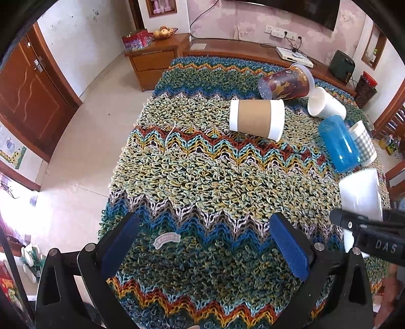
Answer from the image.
Depth to the dark red patterned cup located at x=286, y=84, please. In mm, please. Answer in JSON.
=> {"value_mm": 247}
How far back from the lens is the blanket located at x=202, y=177, in mm? Answer in JSON.
=> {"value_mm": 235}
Depth estimate for the small white paper cup located at x=326, y=105, please. In mm, please. Answer in JSON.
=> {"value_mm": 224}
What's the camera's distance to the wooden cabinet located at x=154, y=63, in mm? Answer in JSON.
=> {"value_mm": 1043}
How far is the brown sleeve located at x=257, y=118 from me, looking through this camera, in mm? Answer in JSON.
=> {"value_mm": 212}
Which one is more in the foreground, the point at x=181, y=199 or the point at x=140, y=120? Answer in JSON.
=> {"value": "point at x=181, y=199"}
If I'm looking through this camera, how far away is the point at x=164, y=283, in mm? Answer in JSON.
=> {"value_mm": 170}
What is the distance between the small white paper cup located at x=326, y=105 and the wooden cabinet located at x=154, y=63, measured point to point, in mm? Answer in JSON.
=> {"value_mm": 1297}
